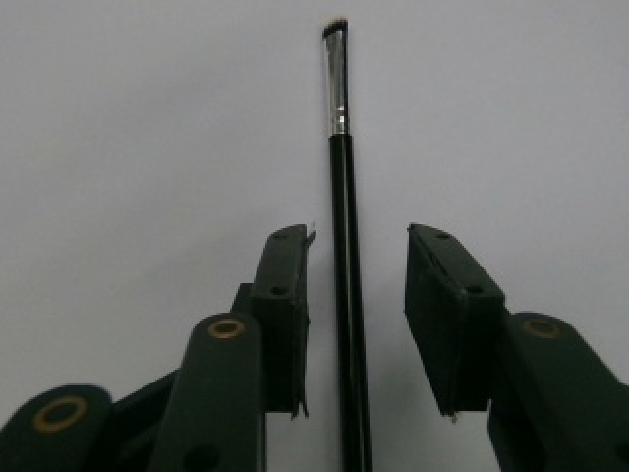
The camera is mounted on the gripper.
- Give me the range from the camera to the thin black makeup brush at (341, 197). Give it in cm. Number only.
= 13
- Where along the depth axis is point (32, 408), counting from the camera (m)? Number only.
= 0.06
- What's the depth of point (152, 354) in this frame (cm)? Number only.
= 12
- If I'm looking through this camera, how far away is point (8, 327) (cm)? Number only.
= 12
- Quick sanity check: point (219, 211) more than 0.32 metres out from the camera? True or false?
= False
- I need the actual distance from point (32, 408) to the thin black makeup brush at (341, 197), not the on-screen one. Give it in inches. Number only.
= 4
